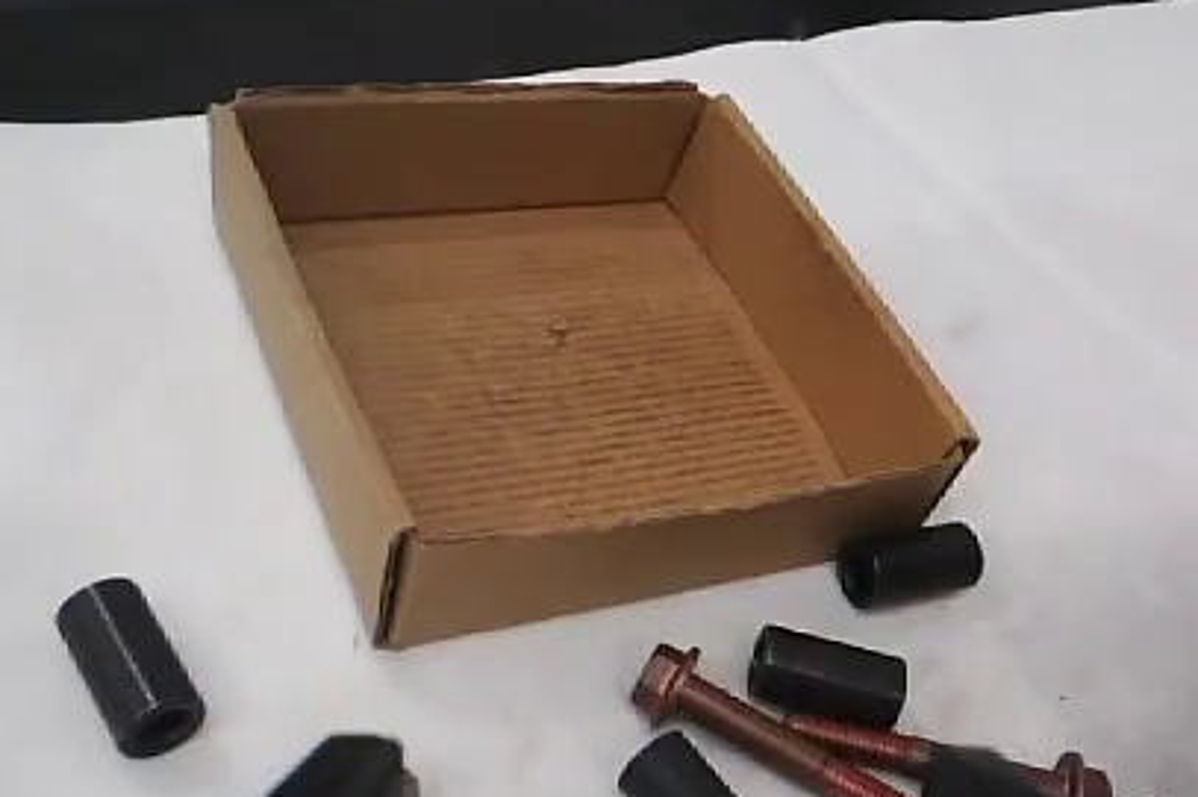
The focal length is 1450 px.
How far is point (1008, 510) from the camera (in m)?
0.41
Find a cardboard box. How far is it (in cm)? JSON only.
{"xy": [581, 572], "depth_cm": 32.7}
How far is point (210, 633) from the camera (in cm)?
31.2
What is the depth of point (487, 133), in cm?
42.2
